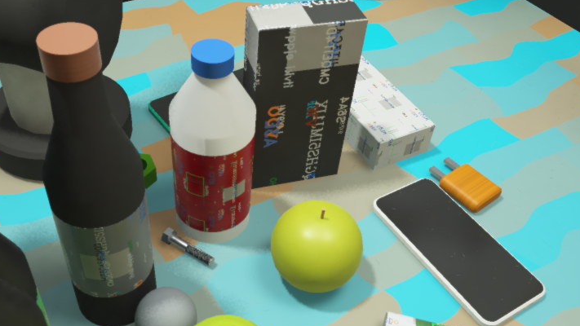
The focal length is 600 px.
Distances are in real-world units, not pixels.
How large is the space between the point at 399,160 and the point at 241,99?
0.23 meters

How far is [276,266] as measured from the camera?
0.46 metres

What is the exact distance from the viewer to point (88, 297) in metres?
0.42

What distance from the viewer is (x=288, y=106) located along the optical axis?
498 millimetres

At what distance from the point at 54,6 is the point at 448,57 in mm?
482

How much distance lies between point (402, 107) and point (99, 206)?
34.8 centimetres

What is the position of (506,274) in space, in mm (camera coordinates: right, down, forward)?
(179, 92, 502)

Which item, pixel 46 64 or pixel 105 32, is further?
pixel 105 32

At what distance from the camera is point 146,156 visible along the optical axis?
55.1 cm

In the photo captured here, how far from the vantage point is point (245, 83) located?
504mm

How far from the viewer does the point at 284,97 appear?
49.0cm

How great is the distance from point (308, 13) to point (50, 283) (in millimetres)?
291

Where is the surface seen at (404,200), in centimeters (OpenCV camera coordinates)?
(10.5, 3.4, 55.2)

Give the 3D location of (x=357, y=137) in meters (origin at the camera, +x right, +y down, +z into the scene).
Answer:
(0.067, -0.025, 0.595)

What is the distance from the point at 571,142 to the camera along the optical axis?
0.65 meters

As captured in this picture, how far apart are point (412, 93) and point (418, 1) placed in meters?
0.22

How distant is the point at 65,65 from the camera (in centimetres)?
29.8

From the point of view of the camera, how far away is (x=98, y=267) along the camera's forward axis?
39.1 cm

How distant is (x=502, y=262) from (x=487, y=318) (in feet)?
0.20
